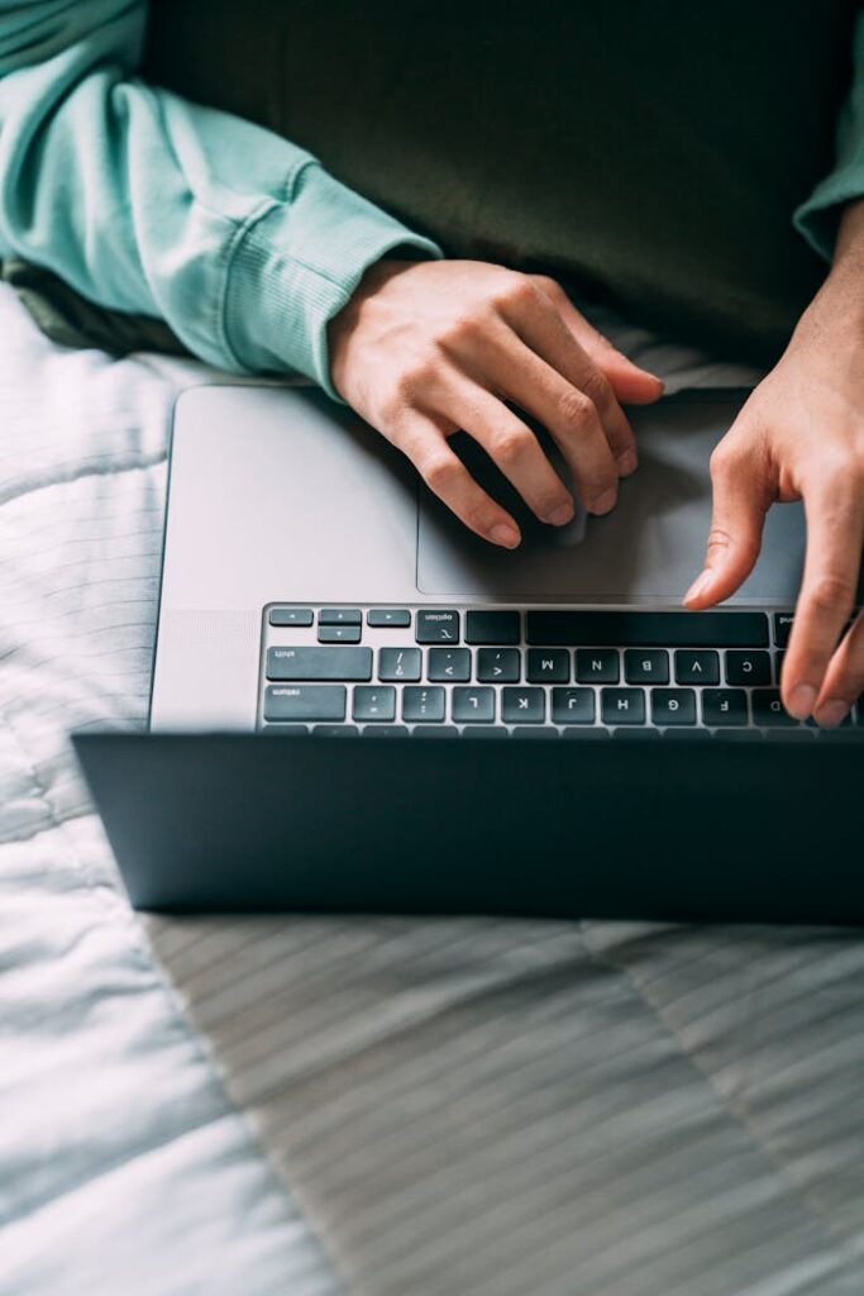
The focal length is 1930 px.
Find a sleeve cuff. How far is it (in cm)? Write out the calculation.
Position in the image: (304, 274)
Edge pixels: (238, 367), (358, 196)
Apparent size = sqrt((358 - 238)^2 + (367 - 196)^2) = 209 px
True size: about 8.7 cm
Distance from the camera = focal length * true size / apparent size = 1930 * 8.7 / 209 = 80.3 cm
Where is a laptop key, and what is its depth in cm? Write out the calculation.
Position in the image: (650, 629)
Edge pixels: (526, 629), (767, 632)
Apparent size = sqrt((767 - 526)^2 + (632 - 629)^2) = 241 px
True size: about 9.2 cm
Distance from the camera = focal length * true size / apparent size = 1930 * 9.2 / 241 = 73.7 cm
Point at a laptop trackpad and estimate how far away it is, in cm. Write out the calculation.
Position in the image: (616, 538)
Edge pixels: (418, 558), (798, 504)
Apparent size = sqrt((798 - 418)^2 + (558 - 504)^2) = 384 px
True size: about 15.2 cm
Distance from the camera = focal length * true size / apparent size = 1930 * 15.2 / 384 = 76.4 cm
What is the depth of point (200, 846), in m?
0.69
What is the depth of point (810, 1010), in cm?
72.4
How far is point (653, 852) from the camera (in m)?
0.69
